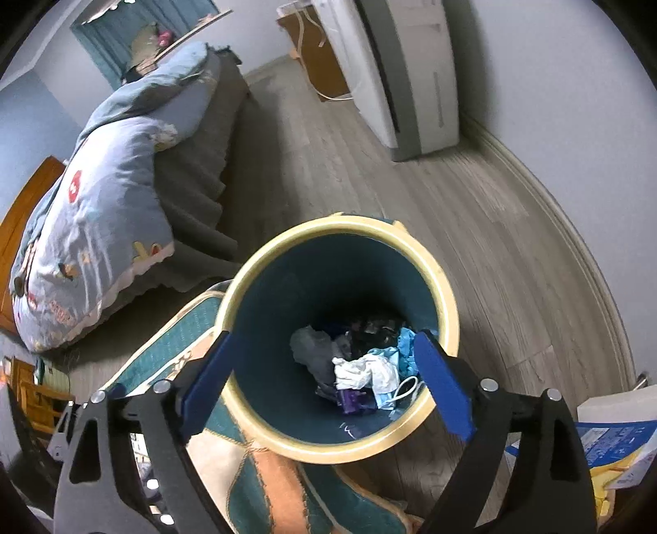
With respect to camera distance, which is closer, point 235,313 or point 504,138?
point 235,313

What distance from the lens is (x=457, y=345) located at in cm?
18.3

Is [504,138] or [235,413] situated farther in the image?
[504,138]

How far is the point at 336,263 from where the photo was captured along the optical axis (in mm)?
333

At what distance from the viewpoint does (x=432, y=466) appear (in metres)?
0.32

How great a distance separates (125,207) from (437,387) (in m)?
0.45

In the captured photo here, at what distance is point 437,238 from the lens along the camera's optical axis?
1.723 feet

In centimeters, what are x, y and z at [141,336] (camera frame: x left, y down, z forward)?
(67.1, 24.6, 72.3)

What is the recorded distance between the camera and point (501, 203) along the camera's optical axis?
0.50 metres

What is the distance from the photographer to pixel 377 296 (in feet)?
1.28

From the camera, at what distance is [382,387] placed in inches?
12.05

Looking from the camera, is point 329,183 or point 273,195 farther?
point 273,195

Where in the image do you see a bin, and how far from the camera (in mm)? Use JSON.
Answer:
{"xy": [446, 304], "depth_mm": 203}

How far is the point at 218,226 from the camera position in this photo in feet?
2.72

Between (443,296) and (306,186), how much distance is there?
2.102 ft

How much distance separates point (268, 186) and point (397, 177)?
1.441ft

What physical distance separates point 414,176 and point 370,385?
550 millimetres

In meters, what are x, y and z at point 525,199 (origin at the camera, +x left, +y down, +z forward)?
(-0.502, -0.175, 0.466)
